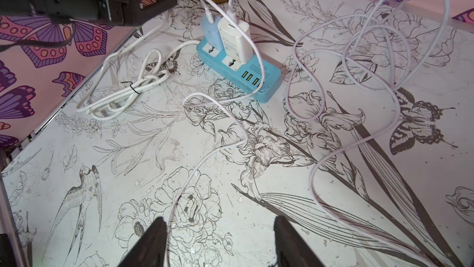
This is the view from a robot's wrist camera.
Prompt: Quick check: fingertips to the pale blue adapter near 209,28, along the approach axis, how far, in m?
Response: 0.266

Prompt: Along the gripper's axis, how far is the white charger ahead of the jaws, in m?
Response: 0.230

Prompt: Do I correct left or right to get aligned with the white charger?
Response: right

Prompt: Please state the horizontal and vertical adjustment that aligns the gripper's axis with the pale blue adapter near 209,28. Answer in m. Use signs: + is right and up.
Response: [-0.017, 0.074]

